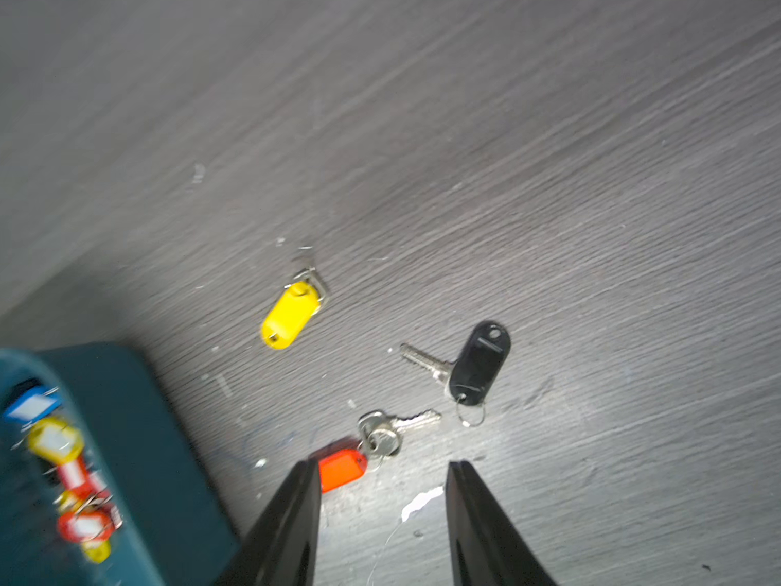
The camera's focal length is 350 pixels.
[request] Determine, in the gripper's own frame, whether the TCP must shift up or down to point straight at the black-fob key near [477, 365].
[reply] down
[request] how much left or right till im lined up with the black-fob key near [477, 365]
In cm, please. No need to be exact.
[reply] 5 cm to the right
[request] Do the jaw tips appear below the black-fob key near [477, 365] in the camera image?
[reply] yes
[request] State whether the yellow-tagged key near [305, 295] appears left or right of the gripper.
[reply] left
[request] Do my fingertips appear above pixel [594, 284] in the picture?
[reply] no
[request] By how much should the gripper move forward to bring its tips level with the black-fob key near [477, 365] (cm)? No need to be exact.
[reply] 10 cm
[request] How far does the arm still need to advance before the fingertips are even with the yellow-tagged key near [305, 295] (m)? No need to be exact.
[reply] 0.13 m
